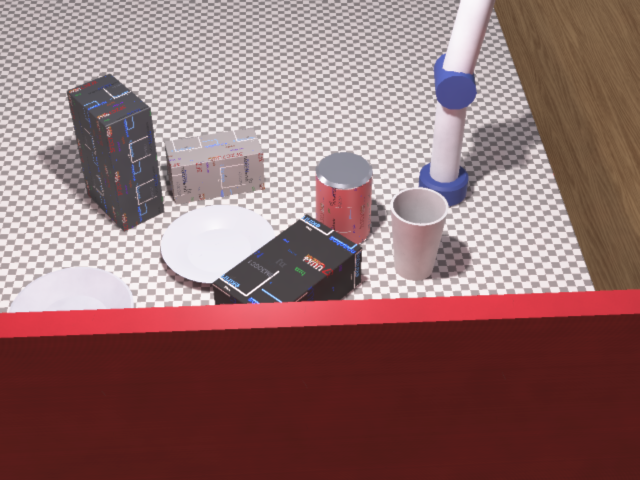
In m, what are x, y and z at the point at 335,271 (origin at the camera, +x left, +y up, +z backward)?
(-0.019, -0.038, -1.208)

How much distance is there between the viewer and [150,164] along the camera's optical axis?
1.308 meters

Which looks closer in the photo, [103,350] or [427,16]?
[103,350]

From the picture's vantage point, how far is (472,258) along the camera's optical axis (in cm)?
131.0

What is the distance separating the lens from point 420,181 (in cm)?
138.3

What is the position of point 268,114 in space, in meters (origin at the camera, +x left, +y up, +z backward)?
(0.080, 0.195, -1.545)

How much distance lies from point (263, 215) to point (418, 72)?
43.0cm

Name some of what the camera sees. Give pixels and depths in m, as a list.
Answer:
- box [294, 268]: 1.203 m
- cup [415, 237]: 1.216 m

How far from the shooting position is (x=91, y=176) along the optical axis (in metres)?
1.351

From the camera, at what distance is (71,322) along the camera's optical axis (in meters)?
0.587

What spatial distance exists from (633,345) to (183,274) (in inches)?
29.30

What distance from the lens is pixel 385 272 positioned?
129.0 centimetres

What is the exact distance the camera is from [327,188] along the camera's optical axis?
1.257 metres

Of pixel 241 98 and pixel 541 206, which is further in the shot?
pixel 241 98

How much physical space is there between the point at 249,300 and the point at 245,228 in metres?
0.196

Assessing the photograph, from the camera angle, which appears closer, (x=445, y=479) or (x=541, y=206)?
(x=445, y=479)

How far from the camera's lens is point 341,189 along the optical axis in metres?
1.250

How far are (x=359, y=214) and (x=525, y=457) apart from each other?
631 millimetres
